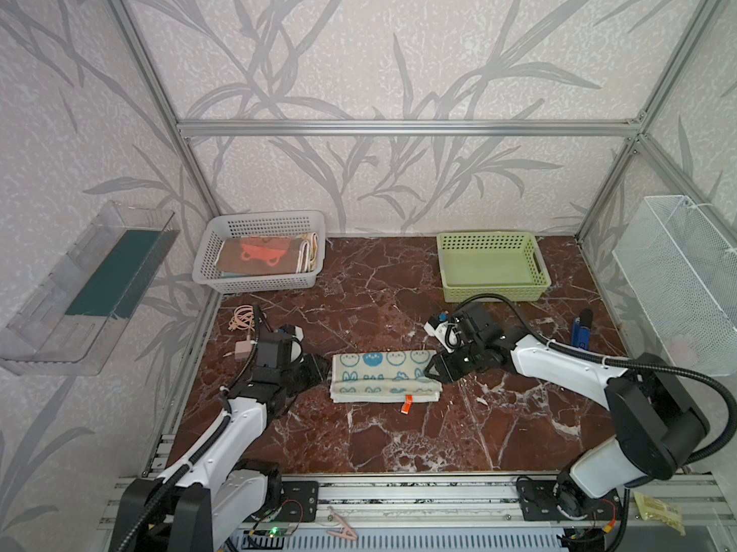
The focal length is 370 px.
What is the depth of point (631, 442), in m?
0.473
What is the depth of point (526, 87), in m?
0.918
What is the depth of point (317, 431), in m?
0.852
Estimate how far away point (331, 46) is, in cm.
84.4
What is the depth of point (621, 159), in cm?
104.3
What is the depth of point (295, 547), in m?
0.715
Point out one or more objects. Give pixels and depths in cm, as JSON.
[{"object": "red orange towel in basket", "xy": [252, 255], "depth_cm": 110.8}, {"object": "orange rabbit pattern towel", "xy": [308, 256], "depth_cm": 110.3}, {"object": "white perforated plastic basket", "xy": [219, 226], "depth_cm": 116.2}, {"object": "yellow paper tag", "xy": [647, 508], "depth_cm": 74.1}, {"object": "pink clothespin", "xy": [347, 533], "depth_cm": 71.5}, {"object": "white wire mesh basket", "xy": [725, 325], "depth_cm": 61.7}]
